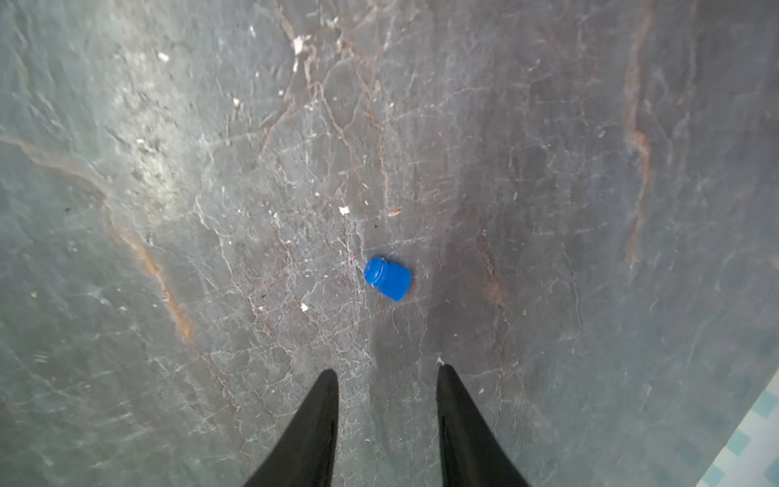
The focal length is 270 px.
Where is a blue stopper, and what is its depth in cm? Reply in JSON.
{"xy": [388, 276], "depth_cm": 14.4}
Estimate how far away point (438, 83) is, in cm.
12.1
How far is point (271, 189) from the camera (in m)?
0.120
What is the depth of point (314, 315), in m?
0.146
